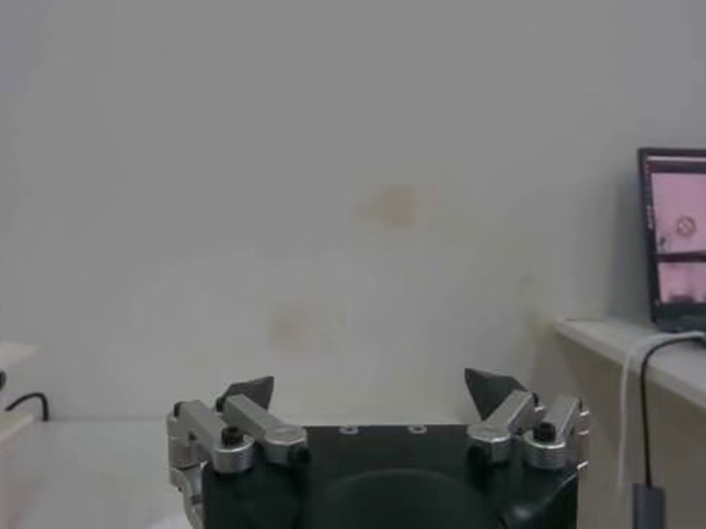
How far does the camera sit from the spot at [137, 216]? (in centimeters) approx. 67.6 centimeters
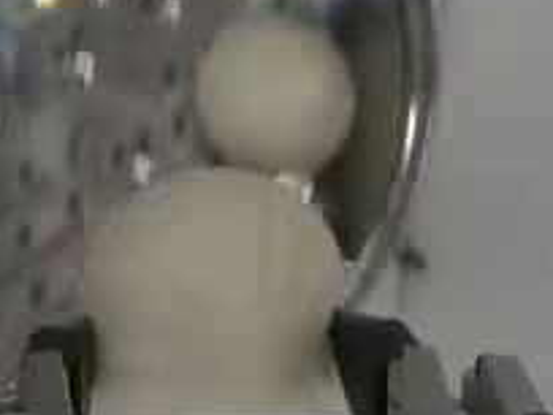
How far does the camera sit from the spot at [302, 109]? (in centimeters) approx. 38.4 centimeters
